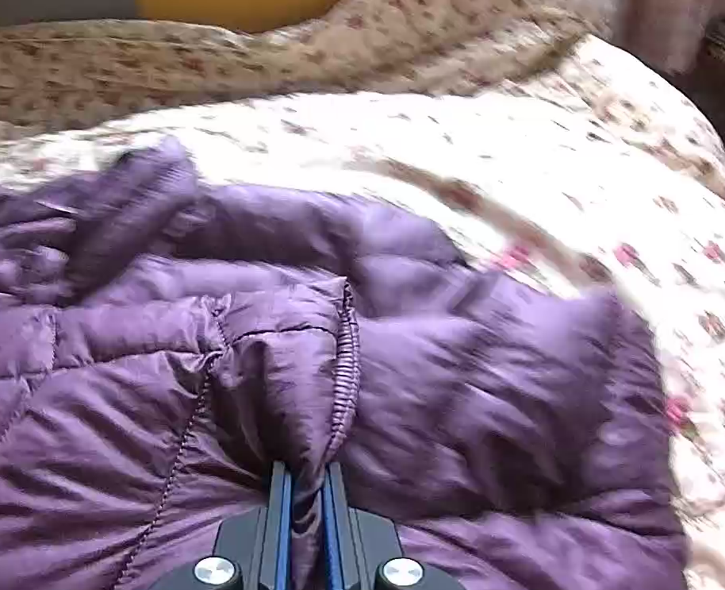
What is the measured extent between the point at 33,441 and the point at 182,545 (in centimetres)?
5.3

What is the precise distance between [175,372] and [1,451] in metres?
0.058

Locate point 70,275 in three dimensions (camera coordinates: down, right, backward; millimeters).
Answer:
(-12, -133, -197)

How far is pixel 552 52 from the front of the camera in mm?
776

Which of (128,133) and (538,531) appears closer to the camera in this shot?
(538,531)

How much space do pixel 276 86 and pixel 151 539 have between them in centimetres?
75.3

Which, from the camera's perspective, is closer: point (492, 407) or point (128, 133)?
point (492, 407)

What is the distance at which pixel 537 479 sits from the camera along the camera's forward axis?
0.137m

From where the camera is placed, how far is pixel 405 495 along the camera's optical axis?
0.414 feet

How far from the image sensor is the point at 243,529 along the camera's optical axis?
83mm

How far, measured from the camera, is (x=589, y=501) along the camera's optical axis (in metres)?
0.131

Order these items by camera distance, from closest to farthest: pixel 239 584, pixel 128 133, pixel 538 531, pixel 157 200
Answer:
pixel 239 584
pixel 538 531
pixel 157 200
pixel 128 133

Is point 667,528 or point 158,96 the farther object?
point 158,96

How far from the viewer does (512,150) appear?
0.460 m

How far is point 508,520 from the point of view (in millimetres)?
132

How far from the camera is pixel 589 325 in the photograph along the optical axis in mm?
171

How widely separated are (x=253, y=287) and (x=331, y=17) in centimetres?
67.8

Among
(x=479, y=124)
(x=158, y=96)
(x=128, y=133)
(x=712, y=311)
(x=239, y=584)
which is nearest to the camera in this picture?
(x=239, y=584)

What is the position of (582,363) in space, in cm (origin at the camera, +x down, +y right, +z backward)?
(2.2, 7.8, -15.9)

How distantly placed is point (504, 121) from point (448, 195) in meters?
0.299

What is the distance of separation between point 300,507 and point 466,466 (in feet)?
0.188

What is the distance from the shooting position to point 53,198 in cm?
24.9

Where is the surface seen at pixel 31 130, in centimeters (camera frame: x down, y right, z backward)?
(-29.7, -53.4, -64.4)
